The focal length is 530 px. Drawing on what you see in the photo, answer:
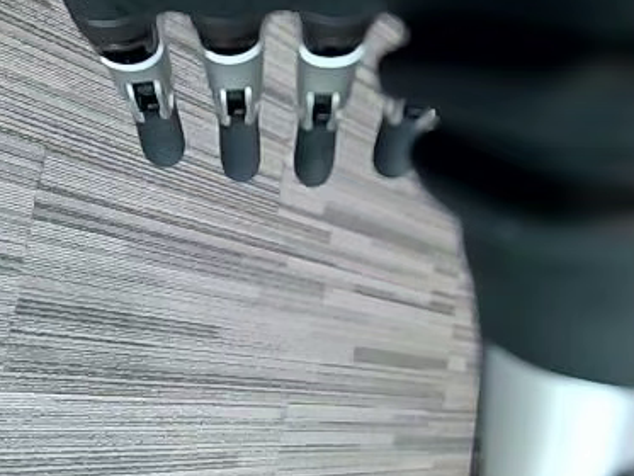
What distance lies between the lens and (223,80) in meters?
0.148

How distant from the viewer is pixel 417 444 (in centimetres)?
104.0

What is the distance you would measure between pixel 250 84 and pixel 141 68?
0.032 meters

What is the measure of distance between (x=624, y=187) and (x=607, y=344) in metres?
0.027

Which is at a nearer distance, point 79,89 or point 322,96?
point 322,96

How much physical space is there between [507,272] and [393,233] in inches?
35.66

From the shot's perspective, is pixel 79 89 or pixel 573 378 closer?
pixel 573 378

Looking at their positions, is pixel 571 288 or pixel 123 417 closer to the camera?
pixel 571 288

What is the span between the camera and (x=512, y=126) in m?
0.057

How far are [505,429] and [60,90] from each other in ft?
2.033

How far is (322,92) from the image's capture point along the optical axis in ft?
0.519

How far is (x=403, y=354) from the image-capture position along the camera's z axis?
998 mm

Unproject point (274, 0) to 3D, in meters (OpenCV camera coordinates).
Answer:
(-0.007, -0.037, 0.085)

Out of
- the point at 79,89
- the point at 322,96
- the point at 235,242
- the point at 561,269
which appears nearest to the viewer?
the point at 561,269

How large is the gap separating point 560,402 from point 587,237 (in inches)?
1.33

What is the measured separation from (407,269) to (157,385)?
0.508 meters

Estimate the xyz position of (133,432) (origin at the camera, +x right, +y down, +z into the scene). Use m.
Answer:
(-0.229, 0.244, 0.659)

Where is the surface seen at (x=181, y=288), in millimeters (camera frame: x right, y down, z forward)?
(-177, 66, 693)

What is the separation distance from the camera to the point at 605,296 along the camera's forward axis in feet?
0.216

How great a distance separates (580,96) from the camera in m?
0.052

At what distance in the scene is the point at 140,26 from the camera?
0.351 ft

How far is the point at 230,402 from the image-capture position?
749 mm

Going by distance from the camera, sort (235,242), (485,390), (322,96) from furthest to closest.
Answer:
(235,242) > (322,96) > (485,390)
